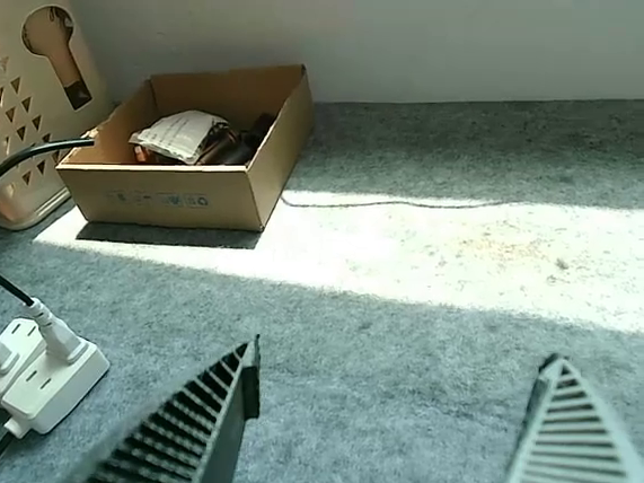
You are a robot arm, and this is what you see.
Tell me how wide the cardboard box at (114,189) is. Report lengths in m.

Maybe 0.164 m.

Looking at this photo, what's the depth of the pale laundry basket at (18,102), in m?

Looks like 0.367 m.

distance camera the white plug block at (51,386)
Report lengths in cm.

Looks like 25.7 cm.

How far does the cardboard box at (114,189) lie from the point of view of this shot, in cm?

About 35.4 cm.

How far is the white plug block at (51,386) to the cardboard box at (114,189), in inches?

They're about 5.9 in apart.

